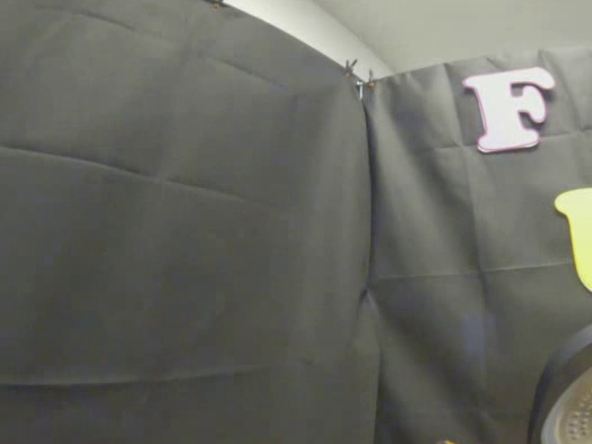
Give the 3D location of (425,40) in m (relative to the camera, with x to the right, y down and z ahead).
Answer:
(1.071, -1.942, 2.771)

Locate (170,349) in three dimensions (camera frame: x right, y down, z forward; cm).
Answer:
(-23.0, 24.3, 57.2)

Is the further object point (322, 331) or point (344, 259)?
point (344, 259)

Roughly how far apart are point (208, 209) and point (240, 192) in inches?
4.02

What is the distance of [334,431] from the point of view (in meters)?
0.740

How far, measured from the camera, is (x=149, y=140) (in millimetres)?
675

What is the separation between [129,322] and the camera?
540 millimetres

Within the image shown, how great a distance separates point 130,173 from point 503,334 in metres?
0.962

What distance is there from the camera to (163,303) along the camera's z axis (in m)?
0.597

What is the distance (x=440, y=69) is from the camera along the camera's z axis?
1.212 metres

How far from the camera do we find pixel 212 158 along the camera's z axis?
2.571 feet

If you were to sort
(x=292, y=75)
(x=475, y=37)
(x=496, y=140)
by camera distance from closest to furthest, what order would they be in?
1. (x=496, y=140)
2. (x=292, y=75)
3. (x=475, y=37)

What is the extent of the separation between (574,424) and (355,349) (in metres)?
0.659

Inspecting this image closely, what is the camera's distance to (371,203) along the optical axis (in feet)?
3.825

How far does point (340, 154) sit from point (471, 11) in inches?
93.10

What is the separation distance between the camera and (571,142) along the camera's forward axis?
32.19 inches

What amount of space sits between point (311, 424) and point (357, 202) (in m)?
0.750

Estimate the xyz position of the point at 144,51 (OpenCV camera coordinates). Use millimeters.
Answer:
(-373, -461, 710)

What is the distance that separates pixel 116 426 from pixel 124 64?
78.7 cm

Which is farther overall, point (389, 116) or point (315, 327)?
point (389, 116)

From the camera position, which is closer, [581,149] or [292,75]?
[581,149]

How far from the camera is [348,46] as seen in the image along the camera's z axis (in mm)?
2736

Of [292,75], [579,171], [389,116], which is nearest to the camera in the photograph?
[579,171]
